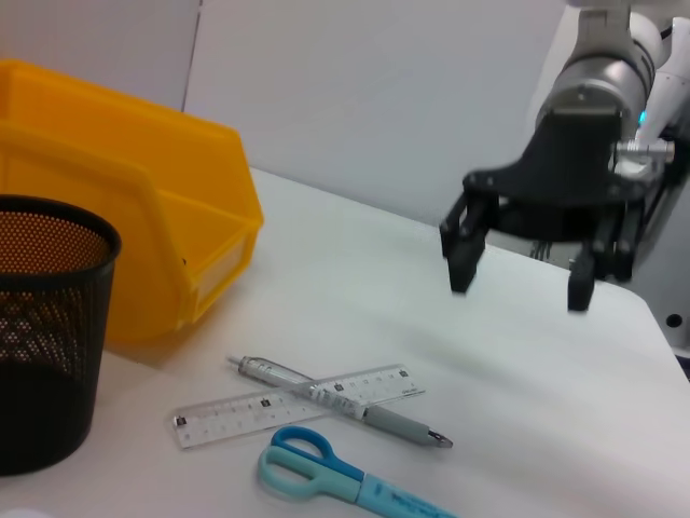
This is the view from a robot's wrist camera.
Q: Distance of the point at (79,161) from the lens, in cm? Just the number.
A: 36.1
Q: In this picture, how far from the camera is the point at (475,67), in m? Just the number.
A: 0.740
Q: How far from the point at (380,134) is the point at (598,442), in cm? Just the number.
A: 45.0
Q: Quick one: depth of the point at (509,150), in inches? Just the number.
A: 30.1
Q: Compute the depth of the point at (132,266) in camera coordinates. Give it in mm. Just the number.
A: 380
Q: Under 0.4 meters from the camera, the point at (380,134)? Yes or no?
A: no
